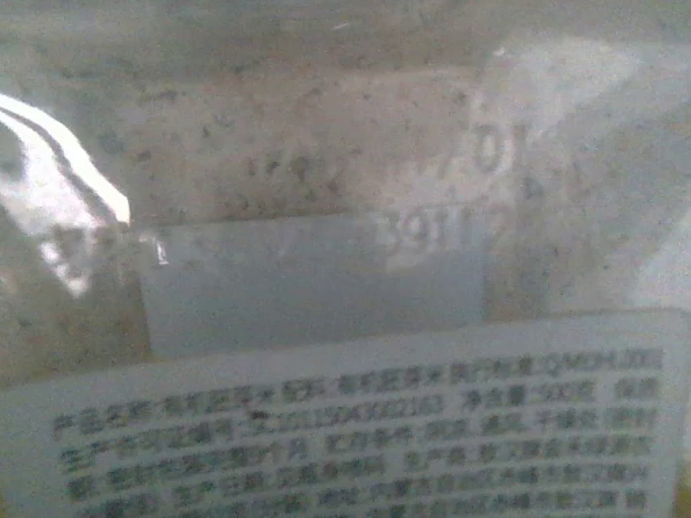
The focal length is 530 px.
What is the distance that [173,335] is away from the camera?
0.306ft

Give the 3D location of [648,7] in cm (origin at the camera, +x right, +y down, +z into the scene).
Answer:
(5.1, -4.3, 9.2)

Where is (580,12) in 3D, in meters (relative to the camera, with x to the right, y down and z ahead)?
(0.039, -0.041, 0.091)

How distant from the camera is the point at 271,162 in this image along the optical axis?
0.089 metres

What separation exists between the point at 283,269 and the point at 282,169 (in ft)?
0.057

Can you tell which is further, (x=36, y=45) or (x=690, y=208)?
(x=690, y=208)

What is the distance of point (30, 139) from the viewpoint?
0.273 feet

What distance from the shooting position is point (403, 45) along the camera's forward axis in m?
0.088

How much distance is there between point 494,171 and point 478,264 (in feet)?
0.055

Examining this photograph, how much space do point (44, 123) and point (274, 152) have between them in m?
0.036

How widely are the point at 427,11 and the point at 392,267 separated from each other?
0.043 meters

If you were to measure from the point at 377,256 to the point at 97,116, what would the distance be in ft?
0.168

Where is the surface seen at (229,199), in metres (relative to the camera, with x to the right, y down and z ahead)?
(-0.020, -0.010, 0.090)

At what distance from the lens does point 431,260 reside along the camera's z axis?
3.83 inches

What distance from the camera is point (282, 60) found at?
0.282 feet

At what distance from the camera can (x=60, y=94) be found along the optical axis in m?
0.082

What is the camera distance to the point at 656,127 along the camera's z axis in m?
0.098

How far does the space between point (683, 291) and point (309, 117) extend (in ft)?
0.267

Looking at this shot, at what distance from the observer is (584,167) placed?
97mm
